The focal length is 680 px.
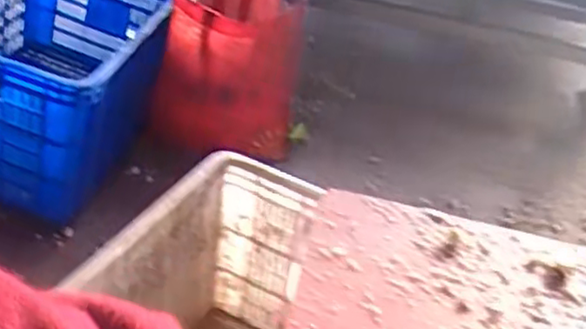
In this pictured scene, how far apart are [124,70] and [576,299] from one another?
793 mm

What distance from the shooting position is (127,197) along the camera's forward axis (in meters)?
1.22

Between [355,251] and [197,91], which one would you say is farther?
[197,91]

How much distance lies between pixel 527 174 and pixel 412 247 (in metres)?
0.83

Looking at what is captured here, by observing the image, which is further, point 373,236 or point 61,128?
point 61,128

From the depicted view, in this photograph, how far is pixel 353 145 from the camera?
4.643 ft

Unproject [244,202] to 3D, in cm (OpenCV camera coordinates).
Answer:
(-6.1, 4.7, 85.2)

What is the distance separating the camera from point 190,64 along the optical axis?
1.15 metres

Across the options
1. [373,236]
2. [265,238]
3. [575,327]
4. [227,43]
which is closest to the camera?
[575,327]

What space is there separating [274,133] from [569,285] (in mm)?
740

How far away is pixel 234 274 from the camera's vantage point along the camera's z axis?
915mm

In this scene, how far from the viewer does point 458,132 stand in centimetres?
139.0

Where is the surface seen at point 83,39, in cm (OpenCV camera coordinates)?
(-45.6, -27.2, 145.4)

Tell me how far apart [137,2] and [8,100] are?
0.51 metres

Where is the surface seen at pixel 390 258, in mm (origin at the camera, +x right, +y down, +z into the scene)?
(82, 80, 591)

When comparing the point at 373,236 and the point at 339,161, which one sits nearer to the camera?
the point at 373,236

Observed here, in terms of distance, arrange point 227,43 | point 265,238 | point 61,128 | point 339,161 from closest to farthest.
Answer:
1. point 265,238
2. point 61,128
3. point 227,43
4. point 339,161

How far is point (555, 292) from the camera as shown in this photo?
0.59 m

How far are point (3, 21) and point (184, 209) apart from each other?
794 mm

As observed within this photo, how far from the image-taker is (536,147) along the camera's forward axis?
1402 mm

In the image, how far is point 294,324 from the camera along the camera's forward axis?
20.07 inches

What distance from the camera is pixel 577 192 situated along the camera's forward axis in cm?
138.0

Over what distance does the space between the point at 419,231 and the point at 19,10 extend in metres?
1.09
